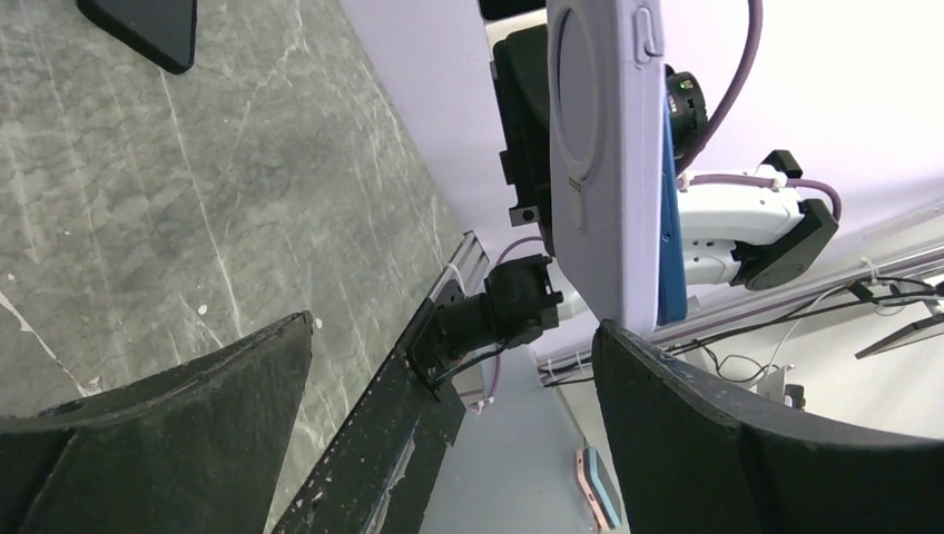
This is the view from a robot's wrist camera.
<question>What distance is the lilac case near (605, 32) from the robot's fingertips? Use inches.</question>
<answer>about 3.6 in</answer>
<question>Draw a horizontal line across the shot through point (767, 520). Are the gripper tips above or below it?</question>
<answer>above</answer>
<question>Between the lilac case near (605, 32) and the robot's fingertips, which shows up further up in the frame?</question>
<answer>the lilac case near (605, 32)</answer>
